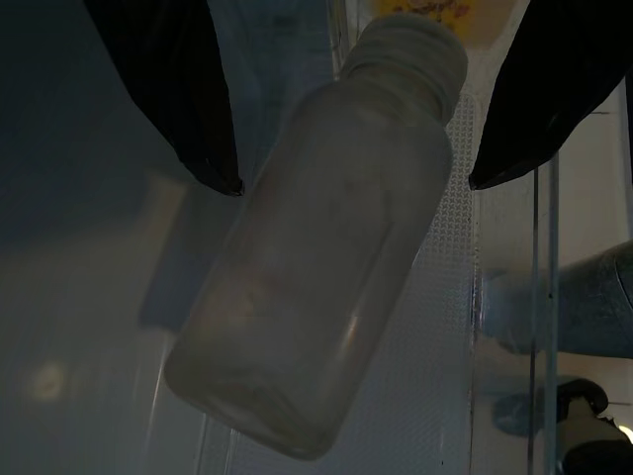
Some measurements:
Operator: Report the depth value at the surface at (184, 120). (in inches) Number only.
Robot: 3
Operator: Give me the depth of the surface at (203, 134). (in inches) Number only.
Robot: 3
